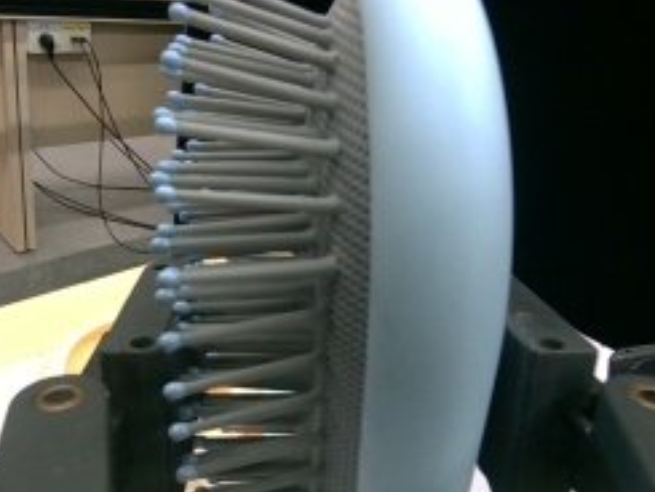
From the lens, the spot at (x=450, y=413) is about 7 centimeters away.
In this photo, of the spot at (x=576, y=17) and the spot at (x=145, y=73), the more distant one is the spot at (x=145, y=73).
Measured from the camera, the farther of the spot at (x=89, y=399) and the spot at (x=28, y=167) is the spot at (x=28, y=167).
The camera is separated from the spot at (x=46, y=49) by 147 centimeters.
